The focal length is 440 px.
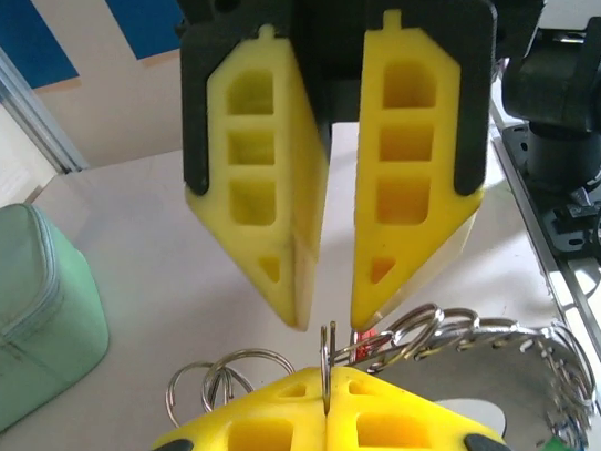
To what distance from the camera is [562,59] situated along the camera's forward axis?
307 millimetres

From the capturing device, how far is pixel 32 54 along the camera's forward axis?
72.4 cm

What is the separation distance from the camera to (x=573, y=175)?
1.210ft

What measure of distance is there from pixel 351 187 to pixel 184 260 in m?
0.207

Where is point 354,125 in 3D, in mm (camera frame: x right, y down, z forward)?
(76, -138, 603)

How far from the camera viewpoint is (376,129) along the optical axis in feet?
0.292

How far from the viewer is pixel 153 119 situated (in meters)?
0.780

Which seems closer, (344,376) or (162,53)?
(344,376)

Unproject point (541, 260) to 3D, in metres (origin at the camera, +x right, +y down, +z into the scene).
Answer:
(0.201, 0.030, 0.352)

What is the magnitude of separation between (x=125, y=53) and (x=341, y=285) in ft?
1.804

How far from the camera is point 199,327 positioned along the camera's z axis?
0.413 m

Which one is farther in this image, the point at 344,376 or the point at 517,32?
the point at 517,32

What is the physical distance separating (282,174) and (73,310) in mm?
373

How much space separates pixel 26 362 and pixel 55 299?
0.185ft

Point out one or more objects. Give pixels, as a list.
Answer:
- keyring [499, 337]

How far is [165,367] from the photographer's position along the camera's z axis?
39.1cm

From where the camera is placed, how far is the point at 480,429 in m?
0.065

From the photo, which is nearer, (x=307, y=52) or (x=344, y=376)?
(x=344, y=376)
